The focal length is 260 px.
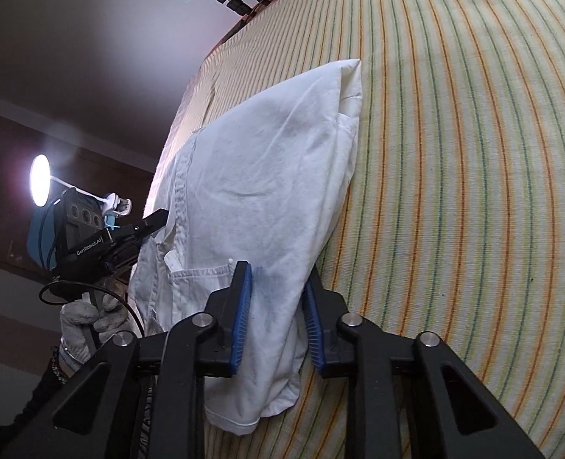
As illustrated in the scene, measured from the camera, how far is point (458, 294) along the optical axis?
0.247 feet

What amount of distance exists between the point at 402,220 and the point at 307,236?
0.040 m

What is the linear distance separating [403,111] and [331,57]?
0.083 meters

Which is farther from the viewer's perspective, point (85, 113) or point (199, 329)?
point (85, 113)

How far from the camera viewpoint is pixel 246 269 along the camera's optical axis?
11.5cm

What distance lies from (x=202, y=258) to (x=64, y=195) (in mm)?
246

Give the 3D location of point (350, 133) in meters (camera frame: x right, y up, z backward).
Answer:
(0.033, 0.046, -0.117)

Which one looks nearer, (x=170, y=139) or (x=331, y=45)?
(x=331, y=45)

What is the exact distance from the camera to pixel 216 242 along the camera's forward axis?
14.6 centimetres

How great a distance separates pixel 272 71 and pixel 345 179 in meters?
0.159

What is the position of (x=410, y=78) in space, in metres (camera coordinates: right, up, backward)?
(0.066, 0.073, -0.103)

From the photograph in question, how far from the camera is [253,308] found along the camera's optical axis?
112mm

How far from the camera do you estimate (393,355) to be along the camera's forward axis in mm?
69

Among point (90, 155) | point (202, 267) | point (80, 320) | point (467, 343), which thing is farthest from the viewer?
point (90, 155)

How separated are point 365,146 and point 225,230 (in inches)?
3.43

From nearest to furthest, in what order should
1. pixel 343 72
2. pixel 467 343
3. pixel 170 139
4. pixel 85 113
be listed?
pixel 467 343 < pixel 343 72 < pixel 170 139 < pixel 85 113

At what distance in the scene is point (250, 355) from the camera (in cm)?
10.4

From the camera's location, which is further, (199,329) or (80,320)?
(80,320)

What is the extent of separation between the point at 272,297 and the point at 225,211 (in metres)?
0.061

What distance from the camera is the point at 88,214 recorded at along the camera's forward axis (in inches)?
11.20

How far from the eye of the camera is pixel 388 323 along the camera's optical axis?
0.306 feet

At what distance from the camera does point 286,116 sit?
132 mm

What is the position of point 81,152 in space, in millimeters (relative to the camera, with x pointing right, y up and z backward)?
(-1280, 456, -1244)
